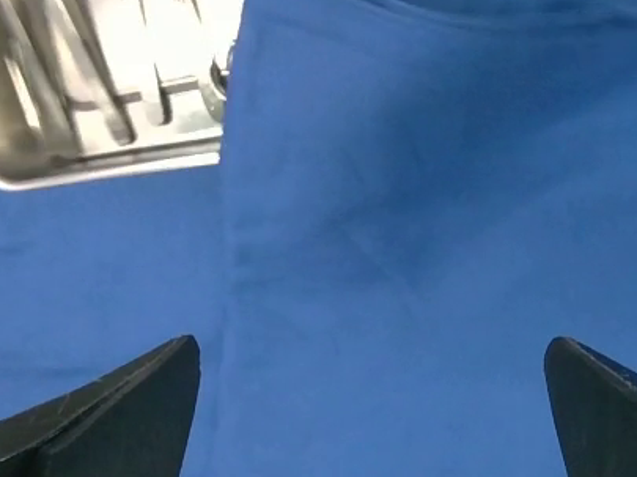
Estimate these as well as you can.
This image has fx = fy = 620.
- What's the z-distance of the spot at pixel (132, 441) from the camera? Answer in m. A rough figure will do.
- Estimated at 0.11 m.
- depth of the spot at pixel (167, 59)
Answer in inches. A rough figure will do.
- Estimated at 13 in.
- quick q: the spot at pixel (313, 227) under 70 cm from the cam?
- yes
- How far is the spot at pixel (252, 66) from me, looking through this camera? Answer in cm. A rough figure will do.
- Approximately 24 cm.
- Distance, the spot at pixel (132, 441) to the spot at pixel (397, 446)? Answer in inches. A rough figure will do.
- I get 10 in.
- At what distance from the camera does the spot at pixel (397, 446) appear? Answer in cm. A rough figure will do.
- It's about 34 cm away.
